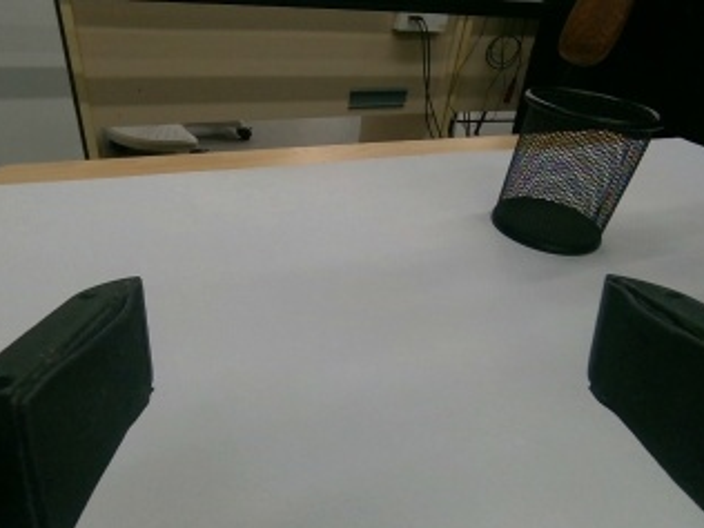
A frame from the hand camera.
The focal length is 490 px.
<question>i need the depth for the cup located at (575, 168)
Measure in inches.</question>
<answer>12.7 inches.</answer>
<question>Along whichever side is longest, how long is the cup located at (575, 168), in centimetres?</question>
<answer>12.3 centimetres.</answer>
